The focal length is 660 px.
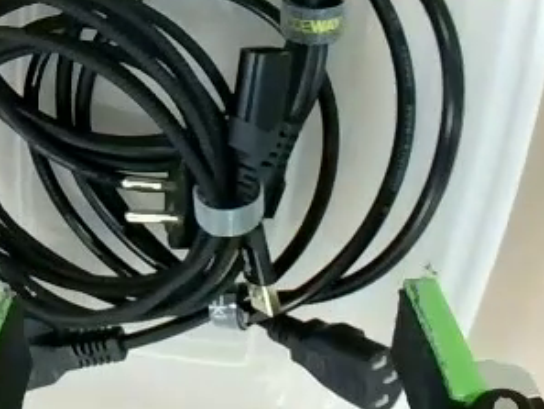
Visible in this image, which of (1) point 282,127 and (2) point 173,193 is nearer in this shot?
(1) point 282,127

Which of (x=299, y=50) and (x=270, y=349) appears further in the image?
(x=270, y=349)

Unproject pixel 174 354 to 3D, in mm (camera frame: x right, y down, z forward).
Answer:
(-48, 77, 330)

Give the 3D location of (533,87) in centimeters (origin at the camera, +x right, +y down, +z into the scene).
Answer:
(6.8, -2.9, 16.0)

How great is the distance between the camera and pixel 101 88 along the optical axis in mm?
261

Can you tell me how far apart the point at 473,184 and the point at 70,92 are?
156 millimetres

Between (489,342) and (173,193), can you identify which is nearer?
(173,193)

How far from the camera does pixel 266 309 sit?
0.765 feet

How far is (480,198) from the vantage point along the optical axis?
0.586 ft

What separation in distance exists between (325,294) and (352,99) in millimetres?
85

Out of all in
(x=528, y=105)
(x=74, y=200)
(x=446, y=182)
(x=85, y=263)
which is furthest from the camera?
(x=85, y=263)

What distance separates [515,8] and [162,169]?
0.445 feet

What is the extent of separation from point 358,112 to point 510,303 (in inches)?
5.25

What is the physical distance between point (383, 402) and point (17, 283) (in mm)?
146

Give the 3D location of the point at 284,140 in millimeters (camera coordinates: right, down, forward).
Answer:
(4, -19, 200)

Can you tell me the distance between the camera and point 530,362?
343mm

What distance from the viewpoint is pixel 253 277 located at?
228 millimetres

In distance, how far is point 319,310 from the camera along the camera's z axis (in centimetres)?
30.9

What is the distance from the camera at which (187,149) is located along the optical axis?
198mm

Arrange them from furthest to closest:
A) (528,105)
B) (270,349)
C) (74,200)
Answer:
(270,349) > (74,200) > (528,105)

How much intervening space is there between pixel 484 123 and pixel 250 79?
0.066 meters

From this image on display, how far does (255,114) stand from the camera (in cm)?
18.9

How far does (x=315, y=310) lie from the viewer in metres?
0.308
